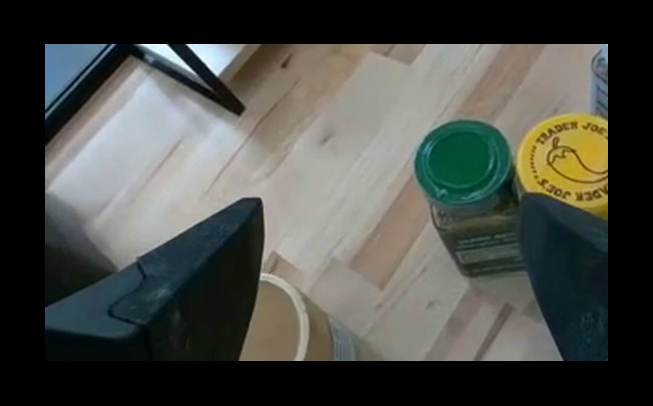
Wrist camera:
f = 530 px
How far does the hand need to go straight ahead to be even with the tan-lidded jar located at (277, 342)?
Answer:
85 mm ahead.
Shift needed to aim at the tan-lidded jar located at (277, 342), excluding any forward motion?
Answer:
Go 36 mm to the left and 110 mm down.
